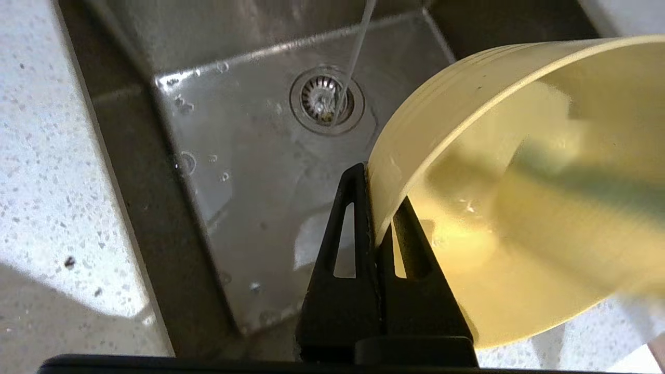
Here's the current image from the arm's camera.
> How broad is the drain strainer seen at (317, 96)?
About 11.8 centimeters.
